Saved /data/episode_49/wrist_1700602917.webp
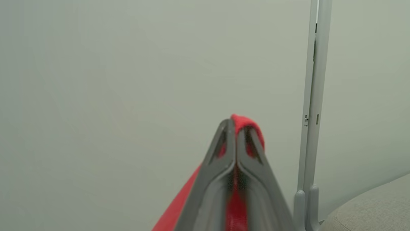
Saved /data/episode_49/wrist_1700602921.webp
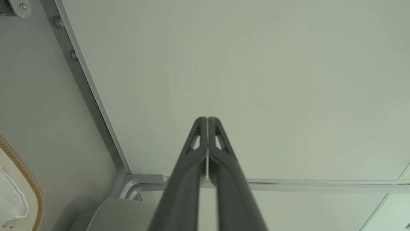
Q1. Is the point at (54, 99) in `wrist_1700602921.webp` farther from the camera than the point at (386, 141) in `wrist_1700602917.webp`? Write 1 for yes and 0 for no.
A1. 0

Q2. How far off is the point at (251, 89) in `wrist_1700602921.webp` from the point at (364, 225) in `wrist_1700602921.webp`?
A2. Approximately 35.3 in

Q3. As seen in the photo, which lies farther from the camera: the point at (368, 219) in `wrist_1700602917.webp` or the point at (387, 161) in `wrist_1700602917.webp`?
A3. The point at (387, 161) in `wrist_1700602917.webp`

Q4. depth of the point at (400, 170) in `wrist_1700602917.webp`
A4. Approximately 41.5 in

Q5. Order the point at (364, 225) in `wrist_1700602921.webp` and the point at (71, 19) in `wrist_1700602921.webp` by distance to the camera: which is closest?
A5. The point at (71, 19) in `wrist_1700602921.webp`

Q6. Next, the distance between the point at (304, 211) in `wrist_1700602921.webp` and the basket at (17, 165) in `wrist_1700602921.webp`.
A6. Approximately 41.4 in

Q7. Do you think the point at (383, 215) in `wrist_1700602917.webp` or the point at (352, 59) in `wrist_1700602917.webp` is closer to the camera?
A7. The point at (383, 215) in `wrist_1700602917.webp`

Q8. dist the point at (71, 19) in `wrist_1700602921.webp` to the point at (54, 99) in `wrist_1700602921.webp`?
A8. Approximately 9.3 in

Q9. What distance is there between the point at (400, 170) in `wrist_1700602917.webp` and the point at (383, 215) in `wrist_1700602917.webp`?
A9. Approximately 30.3 in

